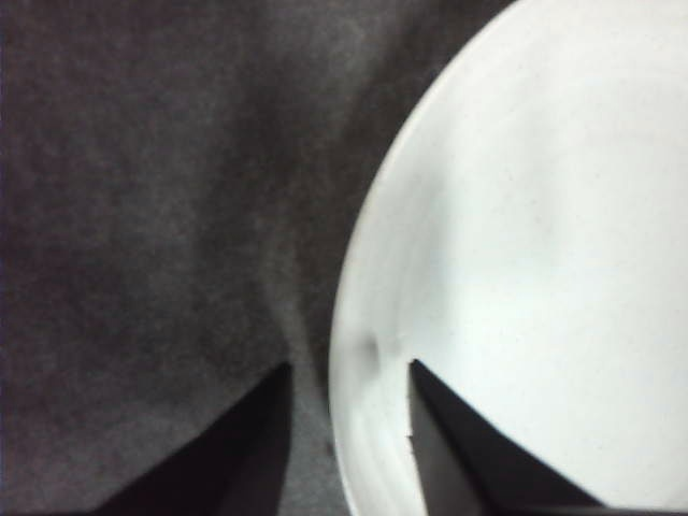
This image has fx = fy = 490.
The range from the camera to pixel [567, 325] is 14.8 cm.
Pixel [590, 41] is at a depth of 12.9 cm.
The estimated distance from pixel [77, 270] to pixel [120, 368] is 2.5 cm.
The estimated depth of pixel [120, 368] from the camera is 11.9 cm.
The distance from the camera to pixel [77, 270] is 11.3 cm.
